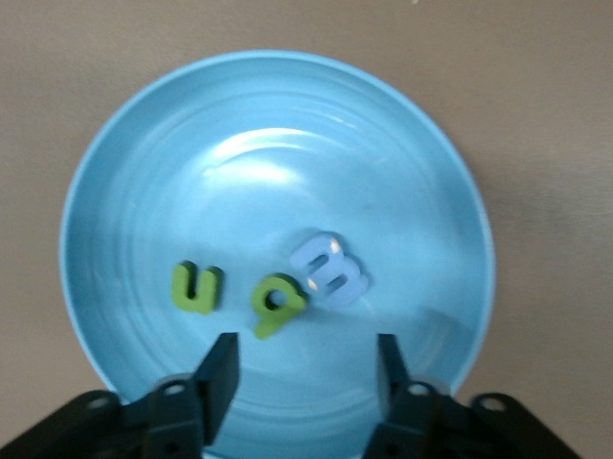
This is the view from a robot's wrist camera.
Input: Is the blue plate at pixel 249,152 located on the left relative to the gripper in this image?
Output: yes
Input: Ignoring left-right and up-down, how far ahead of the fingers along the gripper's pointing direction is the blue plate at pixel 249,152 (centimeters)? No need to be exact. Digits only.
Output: 4
